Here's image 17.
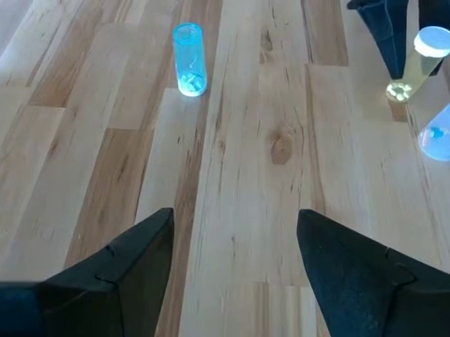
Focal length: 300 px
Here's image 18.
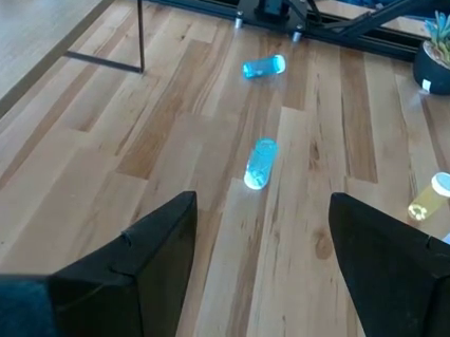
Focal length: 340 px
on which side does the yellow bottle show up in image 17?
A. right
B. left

A

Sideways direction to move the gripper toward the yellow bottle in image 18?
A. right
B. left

A

